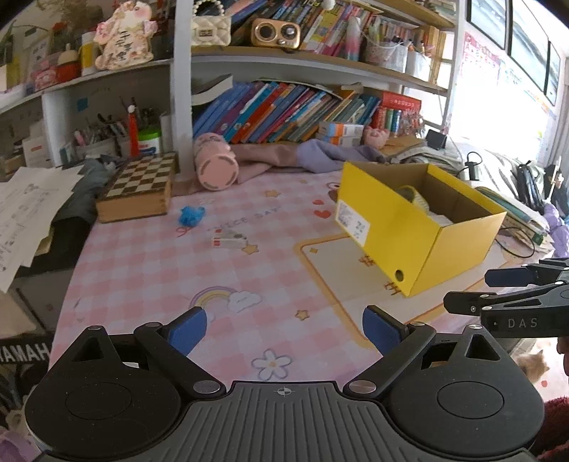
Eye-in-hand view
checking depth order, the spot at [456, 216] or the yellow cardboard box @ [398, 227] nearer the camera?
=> Closer: the yellow cardboard box @ [398, 227]
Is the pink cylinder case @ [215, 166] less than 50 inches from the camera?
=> yes
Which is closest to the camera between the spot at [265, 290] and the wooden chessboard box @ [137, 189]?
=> Closer: the spot at [265, 290]
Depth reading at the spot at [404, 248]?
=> It's roughly 13.3 inches from the lens.
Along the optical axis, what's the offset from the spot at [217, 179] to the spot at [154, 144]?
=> Approximately 3.8 inches.
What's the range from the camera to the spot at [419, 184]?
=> 20.7 inches or so.
